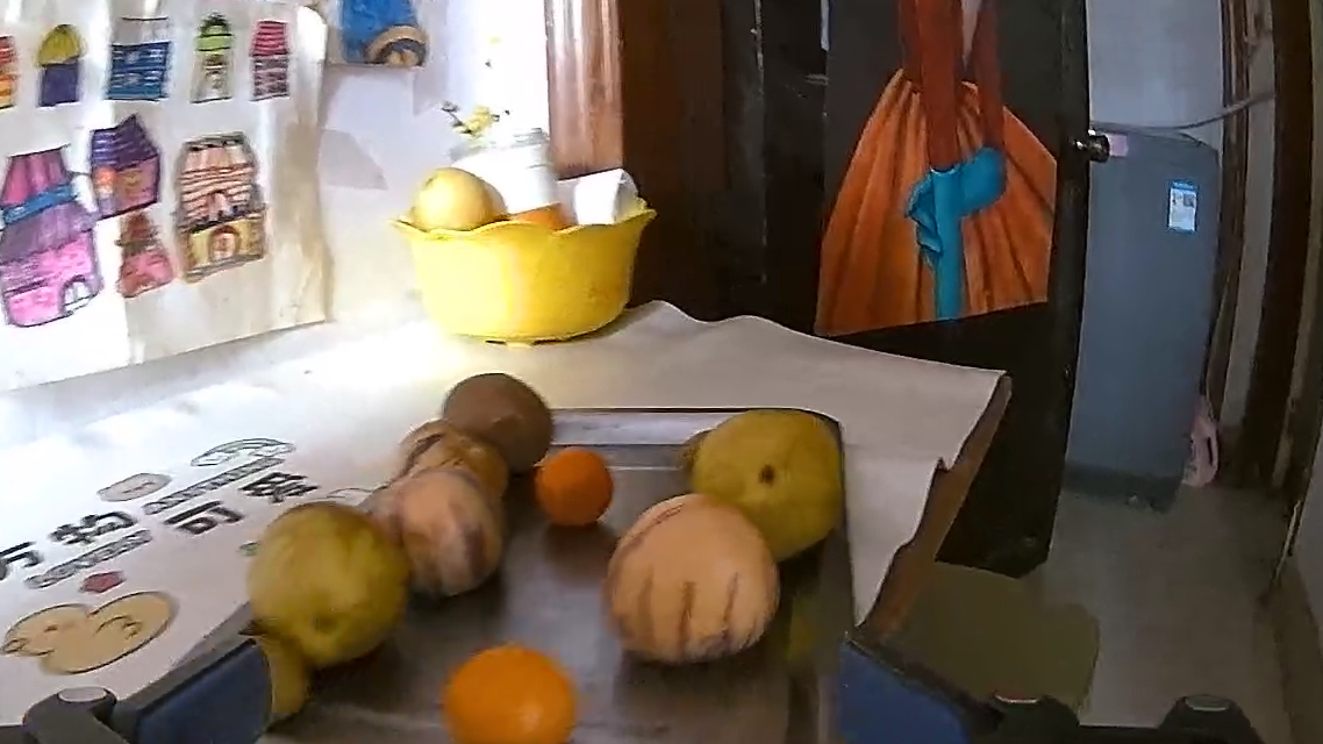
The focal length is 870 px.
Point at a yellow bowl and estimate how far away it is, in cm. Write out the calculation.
Pixel: (505, 281)
Edges: (419, 283), (632, 273)
Size in the image = √((632 − 419)² + (283 − 273)²) = 213 px
Physical size ≈ 16.2 cm
Depth = focal length × physical size / size in the image = 870 × 16.2 / 213 = 66.2 cm
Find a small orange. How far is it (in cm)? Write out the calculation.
Pixel: (512, 712)
Edges: (451, 735), (567, 677)
Size in the image = √((567 − 451)² + (735 − 677)²) = 130 px
Physical size ≈ 3.4 cm
Depth = focal length × physical size / size in the image = 870 × 3.4 / 130 = 22.8 cm
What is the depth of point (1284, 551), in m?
1.367
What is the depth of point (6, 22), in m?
0.415
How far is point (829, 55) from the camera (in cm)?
88.9
